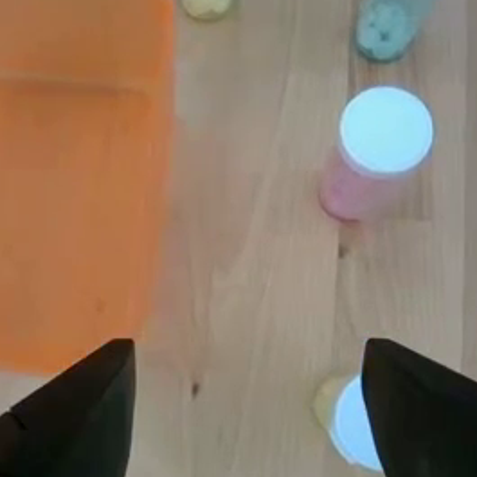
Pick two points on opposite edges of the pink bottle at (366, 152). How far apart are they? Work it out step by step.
True size ≈ 2.3 cm
Edge pixels: (338, 144), (415, 168)
Apparent size = √((415 − 338)² + (168 − 144)²) = 81 px
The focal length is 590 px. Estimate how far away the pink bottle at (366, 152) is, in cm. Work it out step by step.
Depth = focal length × true size / apparent size = 590 × 2.3 / 81 = 16.8 cm
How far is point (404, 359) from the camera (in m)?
0.09
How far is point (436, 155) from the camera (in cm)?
22.9
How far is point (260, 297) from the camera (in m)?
0.22
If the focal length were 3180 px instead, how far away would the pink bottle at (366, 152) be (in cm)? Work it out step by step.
Depth = focal length × true size / apparent size = 3180 × 2.3 / 81 = 90.3 cm
